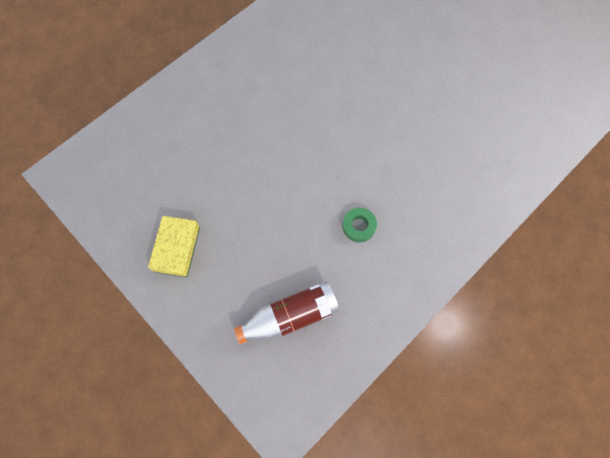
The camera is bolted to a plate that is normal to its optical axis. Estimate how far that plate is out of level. 20°
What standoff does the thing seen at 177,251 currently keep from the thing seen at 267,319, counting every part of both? 14.0 centimeters
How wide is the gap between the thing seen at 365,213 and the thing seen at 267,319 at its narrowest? 10.3 centimeters
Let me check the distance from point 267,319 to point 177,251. 21.7 centimeters
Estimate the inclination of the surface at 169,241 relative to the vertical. 90°
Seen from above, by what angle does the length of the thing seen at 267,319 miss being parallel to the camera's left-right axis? 22°
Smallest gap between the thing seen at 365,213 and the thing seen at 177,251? 27.8 centimeters
